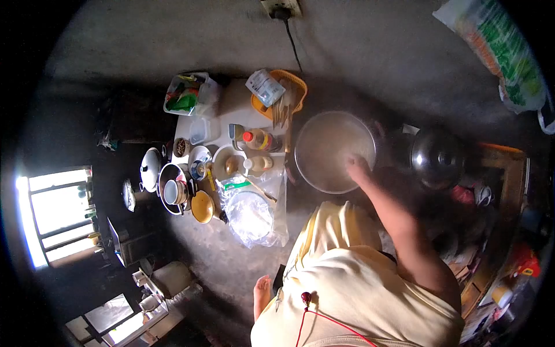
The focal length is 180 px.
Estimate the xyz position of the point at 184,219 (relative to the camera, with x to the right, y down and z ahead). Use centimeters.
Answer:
(-123.0, 48.7, 173.9)

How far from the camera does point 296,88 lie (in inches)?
27.18

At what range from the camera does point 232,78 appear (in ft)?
2.489

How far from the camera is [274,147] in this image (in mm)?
750

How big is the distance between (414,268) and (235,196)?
74.5cm

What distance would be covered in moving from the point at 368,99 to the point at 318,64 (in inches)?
10.19

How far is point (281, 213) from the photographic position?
791 millimetres

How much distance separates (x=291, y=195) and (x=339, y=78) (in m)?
1.063

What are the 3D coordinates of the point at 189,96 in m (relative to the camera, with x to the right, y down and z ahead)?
(-0.524, -0.420, 0.734)

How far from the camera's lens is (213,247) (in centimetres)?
169.3

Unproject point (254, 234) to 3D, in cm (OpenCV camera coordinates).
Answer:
(-16.8, 25.5, 76.2)

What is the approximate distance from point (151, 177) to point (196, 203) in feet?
1.916

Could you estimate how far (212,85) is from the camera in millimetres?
744

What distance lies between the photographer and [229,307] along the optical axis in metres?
1.893

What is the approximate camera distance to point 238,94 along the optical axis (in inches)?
32.30

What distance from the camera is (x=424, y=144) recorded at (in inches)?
22.88

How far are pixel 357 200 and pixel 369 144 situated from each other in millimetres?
385
